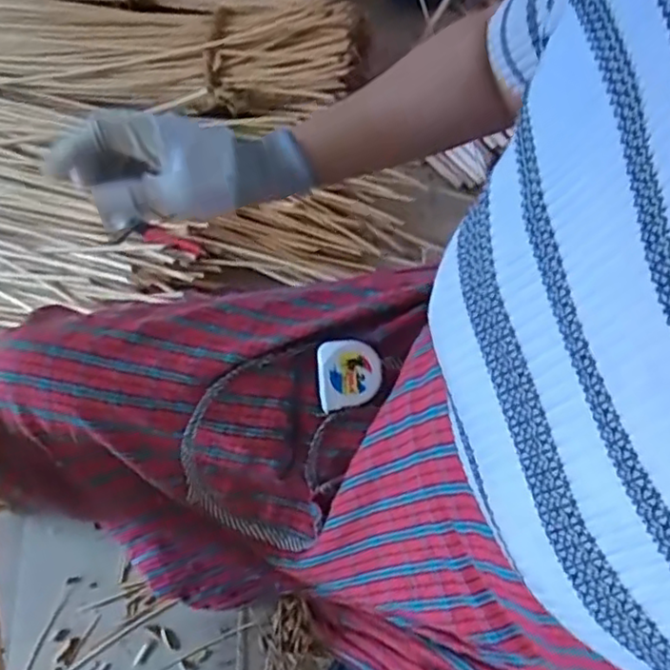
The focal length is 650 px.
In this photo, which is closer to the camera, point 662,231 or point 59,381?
point 662,231

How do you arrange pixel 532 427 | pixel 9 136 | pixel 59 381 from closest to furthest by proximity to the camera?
pixel 532 427 → pixel 59 381 → pixel 9 136

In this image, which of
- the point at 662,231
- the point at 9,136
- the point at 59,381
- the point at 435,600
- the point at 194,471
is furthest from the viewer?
the point at 9,136

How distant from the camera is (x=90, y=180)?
1.612 feet

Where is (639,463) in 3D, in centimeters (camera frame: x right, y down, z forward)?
(11.1, 4.7, 23.6)

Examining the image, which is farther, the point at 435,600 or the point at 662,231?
the point at 435,600

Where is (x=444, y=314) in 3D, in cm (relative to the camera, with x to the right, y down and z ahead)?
(5.7, -1.1, 33.7)

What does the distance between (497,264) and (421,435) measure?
15.7 cm

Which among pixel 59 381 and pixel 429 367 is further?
pixel 59 381

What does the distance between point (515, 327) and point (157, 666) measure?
2.430 feet

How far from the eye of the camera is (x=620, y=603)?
250 mm

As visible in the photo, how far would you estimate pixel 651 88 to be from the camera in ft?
0.764

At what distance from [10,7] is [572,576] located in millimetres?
1202

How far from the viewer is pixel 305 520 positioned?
55.9 cm

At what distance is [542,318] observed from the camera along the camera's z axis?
0.283 metres

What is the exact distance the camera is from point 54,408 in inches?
19.00

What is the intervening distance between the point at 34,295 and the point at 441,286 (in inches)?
30.24

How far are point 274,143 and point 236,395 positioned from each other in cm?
19.5

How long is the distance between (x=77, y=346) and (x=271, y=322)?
0.489 feet

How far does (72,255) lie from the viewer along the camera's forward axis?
3.063 feet

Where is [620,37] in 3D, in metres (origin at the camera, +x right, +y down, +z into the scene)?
(0.111, -0.116, 0.251)

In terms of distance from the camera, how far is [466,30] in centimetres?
48.5

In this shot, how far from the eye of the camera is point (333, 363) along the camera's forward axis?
50.8 cm
